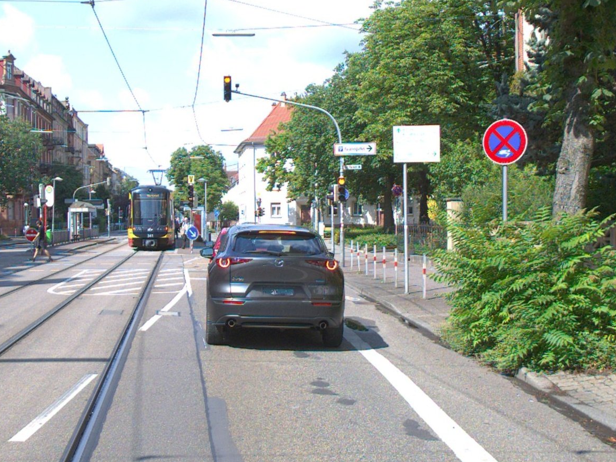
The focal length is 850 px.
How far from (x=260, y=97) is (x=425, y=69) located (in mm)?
9421

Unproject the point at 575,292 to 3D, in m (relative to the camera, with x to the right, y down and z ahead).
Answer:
(2.93, 0.64, 9.57)

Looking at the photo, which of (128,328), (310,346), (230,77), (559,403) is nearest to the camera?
(559,403)

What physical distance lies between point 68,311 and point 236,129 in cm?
5098

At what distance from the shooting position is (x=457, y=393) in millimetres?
8261

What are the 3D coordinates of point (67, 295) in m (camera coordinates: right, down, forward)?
(-5.15, 1.32, 17.87)

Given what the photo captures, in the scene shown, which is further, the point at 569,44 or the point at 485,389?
the point at 569,44

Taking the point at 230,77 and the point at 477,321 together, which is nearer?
the point at 477,321

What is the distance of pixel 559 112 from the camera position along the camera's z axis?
1078 cm

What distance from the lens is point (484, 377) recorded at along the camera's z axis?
9.25 meters

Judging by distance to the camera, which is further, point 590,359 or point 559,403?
point 590,359

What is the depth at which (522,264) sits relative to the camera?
972 centimetres

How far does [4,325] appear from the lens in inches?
492

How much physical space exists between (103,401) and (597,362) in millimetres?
5244

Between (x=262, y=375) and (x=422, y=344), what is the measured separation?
3504 mm

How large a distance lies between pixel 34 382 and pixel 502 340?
5.63 meters

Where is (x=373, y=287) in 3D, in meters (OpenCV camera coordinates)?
(1.57, 1.28, 20.63)

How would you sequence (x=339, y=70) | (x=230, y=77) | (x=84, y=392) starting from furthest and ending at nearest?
(x=339, y=70), (x=230, y=77), (x=84, y=392)

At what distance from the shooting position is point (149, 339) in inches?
436

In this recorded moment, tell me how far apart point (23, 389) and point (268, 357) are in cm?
314

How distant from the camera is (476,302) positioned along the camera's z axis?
1097 cm

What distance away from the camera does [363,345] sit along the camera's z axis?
37.3ft

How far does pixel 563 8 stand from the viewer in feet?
33.9
